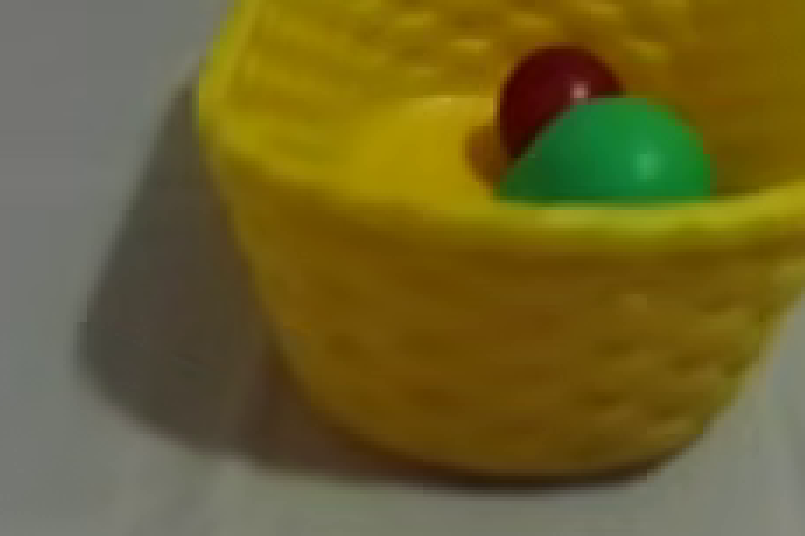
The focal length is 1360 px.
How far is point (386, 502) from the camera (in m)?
0.392
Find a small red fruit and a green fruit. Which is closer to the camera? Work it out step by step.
Small red fruit: at (554, 89), depth ≈ 48.5 cm
Green fruit: at (607, 162), depth ≈ 42.7 cm
Compare the depths: 42.7 < 48.5
Closer to the camera: green fruit
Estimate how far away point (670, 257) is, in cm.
33.5
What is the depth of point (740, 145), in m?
0.457
